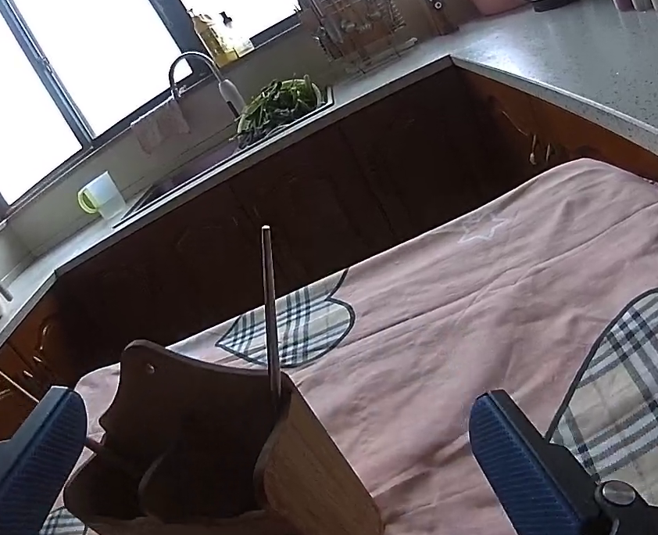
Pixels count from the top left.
* **nearer to lens (pixel (x=55, y=331) / pixel (x=155, y=504)):** pixel (x=155, y=504)
* **pixel (x=155, y=306) observed depth (mm):** 1474
* **camera depth of pixel (x=66, y=246) (mm):** 1733
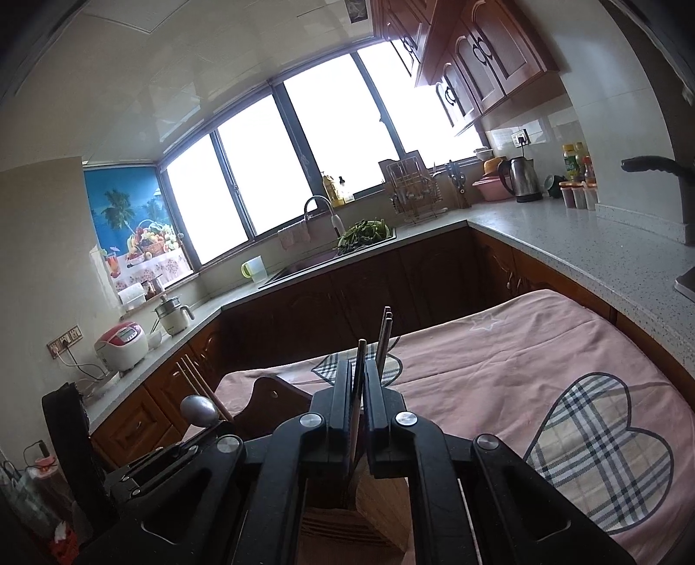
* **nearer to lens (pixel (x=213, y=144) / pixel (x=561, y=238)):** pixel (x=561, y=238)
* **pixel (x=394, y=238) observed depth (mm):** 1230
* **camera depth of pixel (x=330, y=190) (mm):** 1639
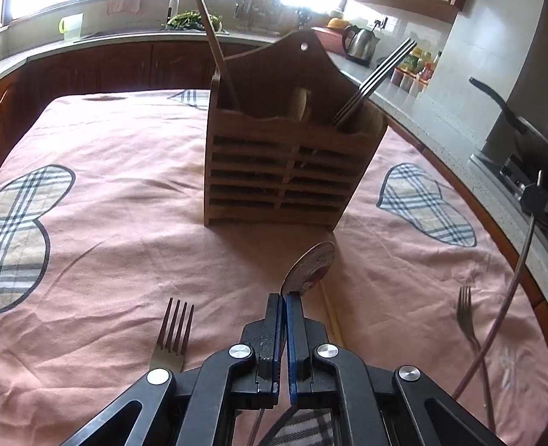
* **nearer to lens (pixel (x=242, y=289) / pixel (x=364, y=244)):** pixel (x=242, y=289)
* **pixel (x=419, y=354) observed depth (mm):** 188
* **camera depth of pixel (x=487, y=239) (mm):** 345
